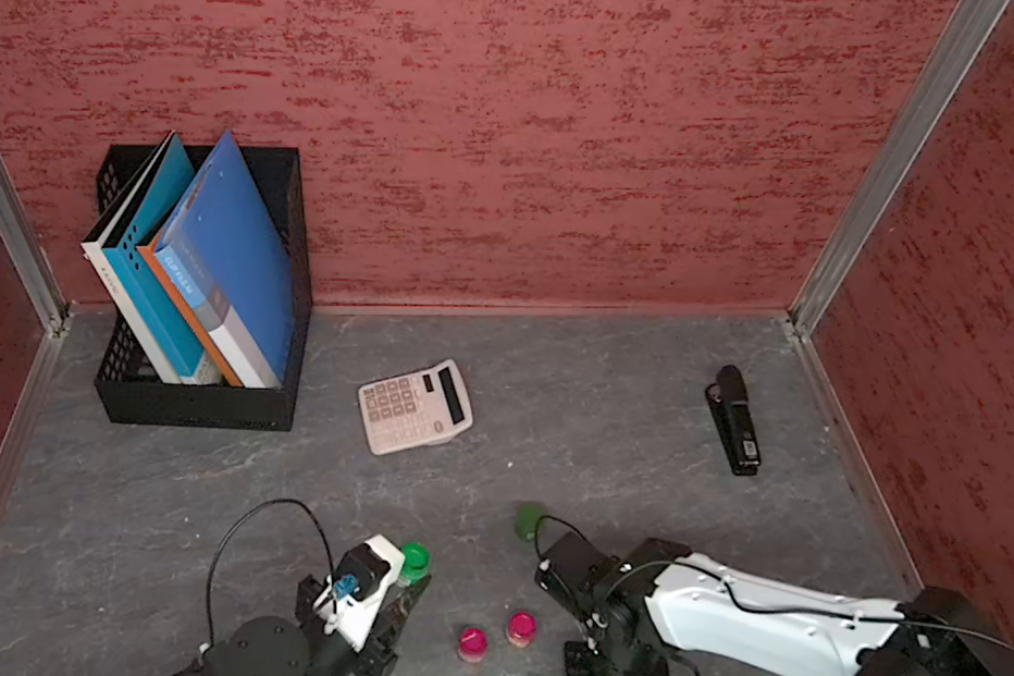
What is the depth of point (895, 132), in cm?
100.3
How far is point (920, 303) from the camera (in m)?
1.01
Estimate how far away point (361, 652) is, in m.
0.65
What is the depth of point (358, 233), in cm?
115.5
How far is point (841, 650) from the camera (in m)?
0.48
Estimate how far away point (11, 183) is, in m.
1.09
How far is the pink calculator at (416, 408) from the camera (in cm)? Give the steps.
Edge pixels: (363, 422), (470, 395)
Physical size ~ 15.2 cm
Size in pixels = sqrt((470 - 363)**2 + (422 - 395)**2) = 110 px
Focal length ~ 790 px
Depth = focal length * physical size / size in pixels = 790 * 15.2 / 110 = 109.2 cm
